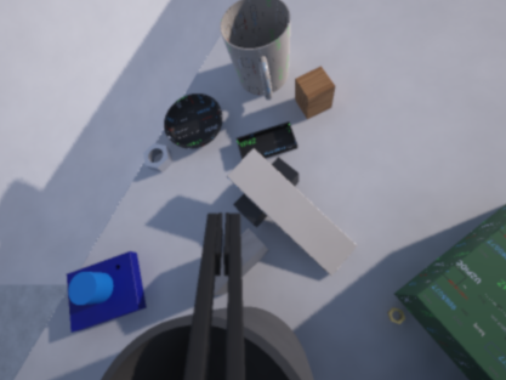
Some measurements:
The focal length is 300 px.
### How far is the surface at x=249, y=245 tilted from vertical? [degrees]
90

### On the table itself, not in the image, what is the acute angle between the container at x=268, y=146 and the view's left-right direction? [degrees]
15

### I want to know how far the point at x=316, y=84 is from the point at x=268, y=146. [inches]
4

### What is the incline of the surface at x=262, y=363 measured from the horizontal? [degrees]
0

